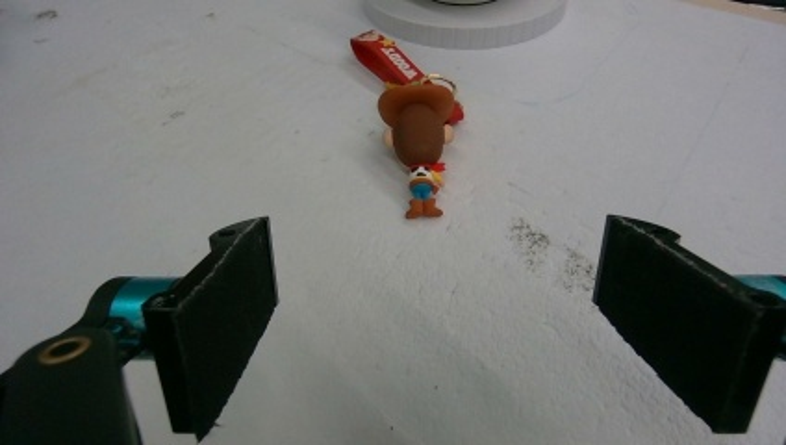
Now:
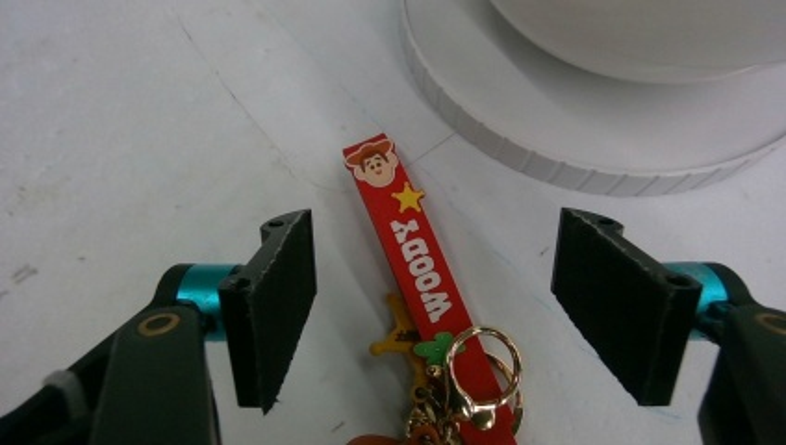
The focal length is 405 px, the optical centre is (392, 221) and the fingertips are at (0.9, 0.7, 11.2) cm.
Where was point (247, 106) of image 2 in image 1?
[291, 46]
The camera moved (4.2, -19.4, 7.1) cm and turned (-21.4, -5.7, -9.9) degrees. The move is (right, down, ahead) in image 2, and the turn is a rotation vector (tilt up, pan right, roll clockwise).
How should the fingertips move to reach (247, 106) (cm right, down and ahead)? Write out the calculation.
Match in image 1: (291, 46)
Lens distortion: small
Without the rotation = (291, 46) rotated by (21.4, 5.7, 9.9) degrees = (365, -191)
Shift in y = -191 - 106 = -297 px
Pixels from centre = -191 - 221 = -412 px
Depth = (focal length × move down - pixels from centre × move ahead) / shift = (405 × (-19.4) - (-412) × 7.1) / (-297) = (-7857 - (-2925.2)) / (-297) = -4931.8 / (-297) = 16.6 cm
Right of the camera = (x - centre x) × depth / focal length = (247 - 392) × 16.6 / 405 = -5.9 cm
Down from the camera = (y - centre y) × depth / focal length = (106 - 221) × 16.6 / 405 = -4.7 cm
Offset = (right, down, depth) - fingertips = (-5.9, -4.7, 16.6) - (0.9, 0.7, 11.2) = (-6.8, -5.4, 5.4) cm
If I closed now, would that point be between the fingertips? no
